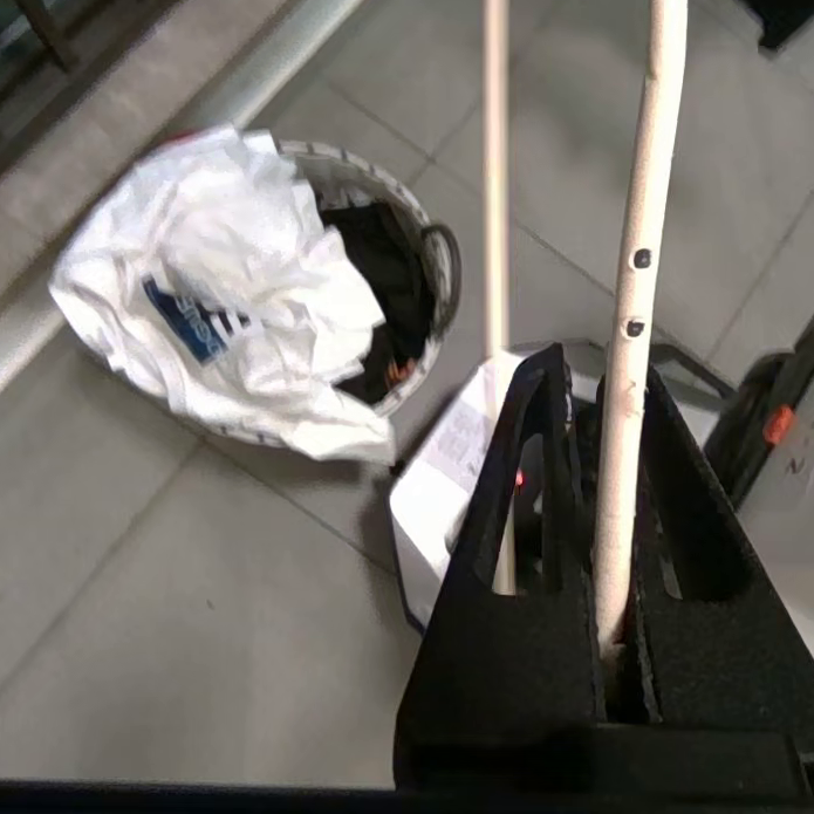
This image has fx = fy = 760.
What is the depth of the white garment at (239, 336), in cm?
83.4
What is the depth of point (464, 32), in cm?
139.3
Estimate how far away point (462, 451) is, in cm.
102.7
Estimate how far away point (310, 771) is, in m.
1.19
